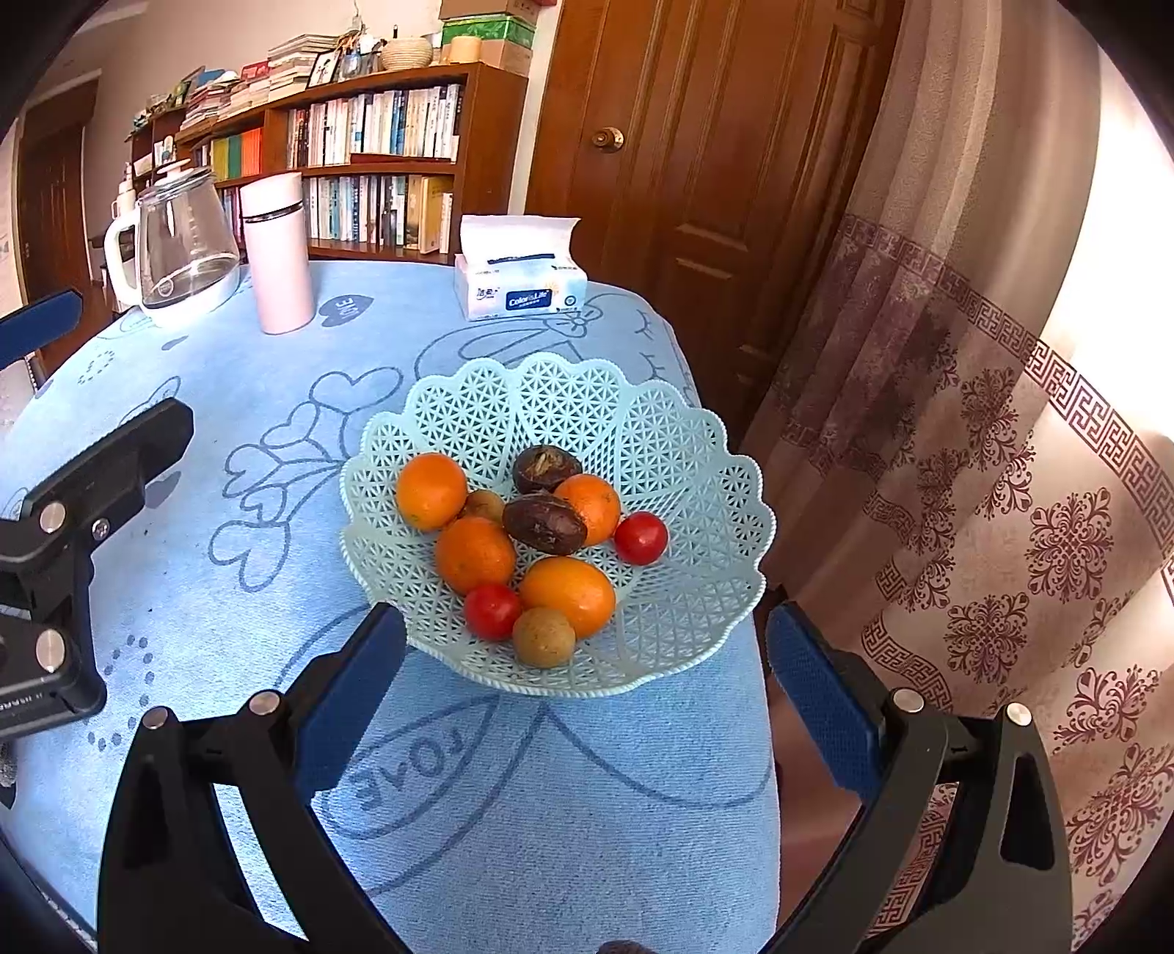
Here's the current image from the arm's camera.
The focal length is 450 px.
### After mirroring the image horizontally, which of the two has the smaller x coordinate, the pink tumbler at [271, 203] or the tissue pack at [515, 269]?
the tissue pack

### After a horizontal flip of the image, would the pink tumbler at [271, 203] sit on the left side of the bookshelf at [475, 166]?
no

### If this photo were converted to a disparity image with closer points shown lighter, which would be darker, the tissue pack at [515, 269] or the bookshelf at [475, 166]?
the bookshelf

